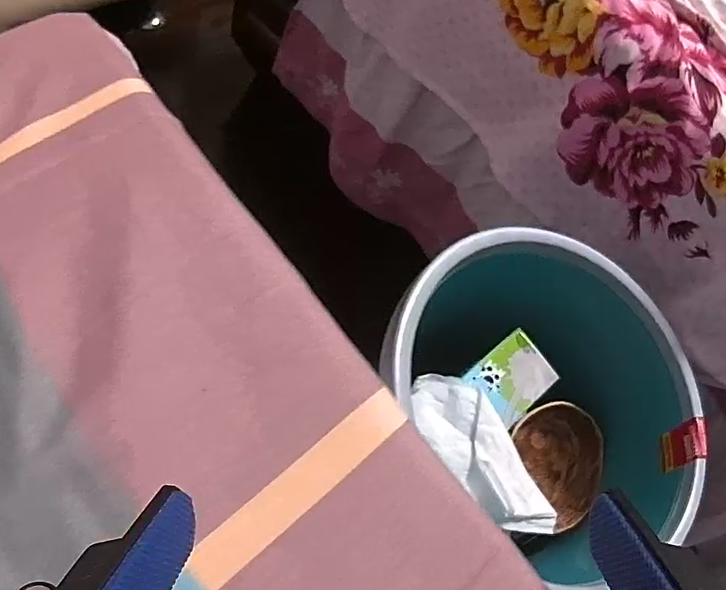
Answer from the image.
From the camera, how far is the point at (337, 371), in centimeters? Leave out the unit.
18.9
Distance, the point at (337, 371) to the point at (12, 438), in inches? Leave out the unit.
4.9
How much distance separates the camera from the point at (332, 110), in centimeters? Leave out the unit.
62.2
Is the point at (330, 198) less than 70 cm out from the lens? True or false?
False
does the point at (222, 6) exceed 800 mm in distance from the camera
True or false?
True
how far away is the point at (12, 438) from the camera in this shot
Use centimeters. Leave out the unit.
14.4
